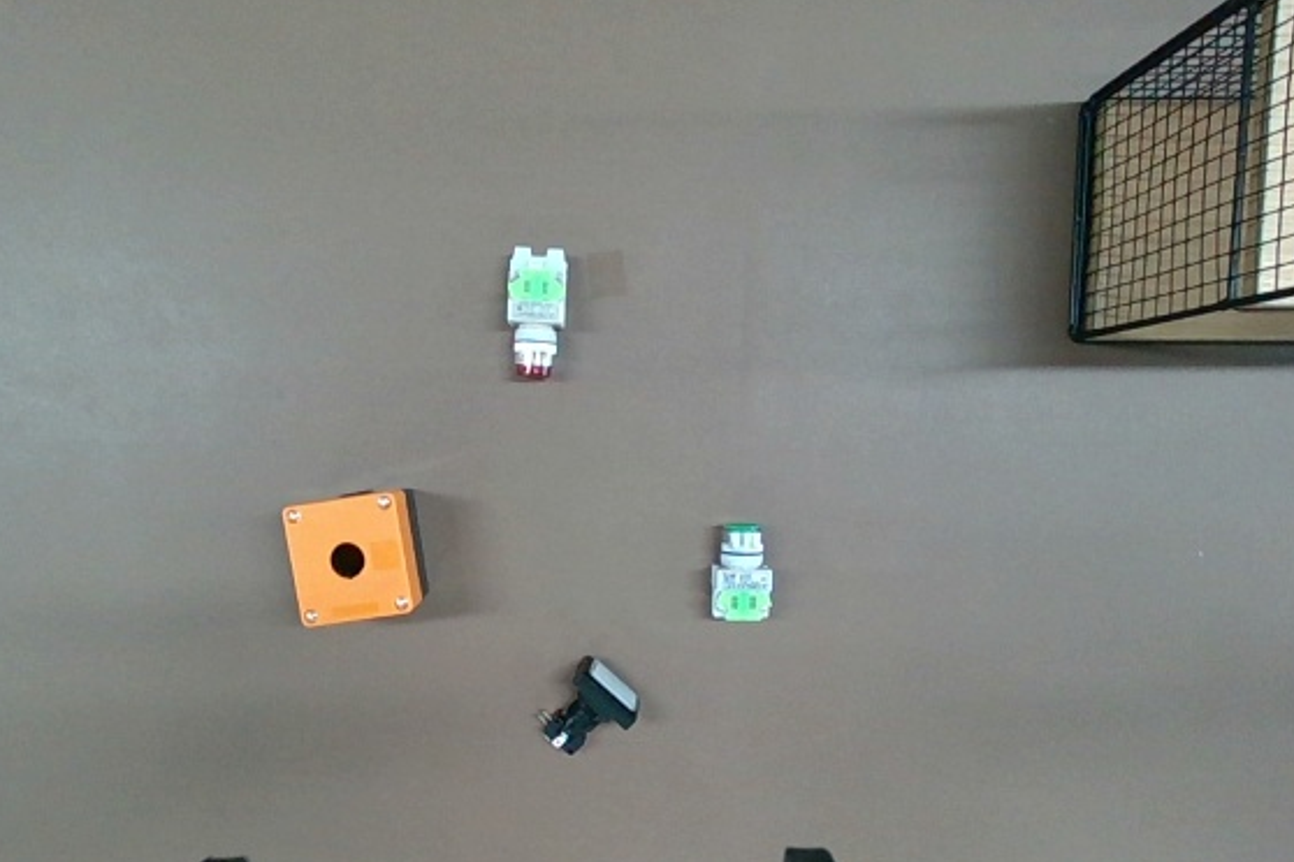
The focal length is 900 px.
Tell me how wide the orange box is. In centimetres, please. That'd be about 8.0 cm.
Please tell me the depth of the orange box as seen from the camera. In centimetres, please. 56.1 cm from the camera.
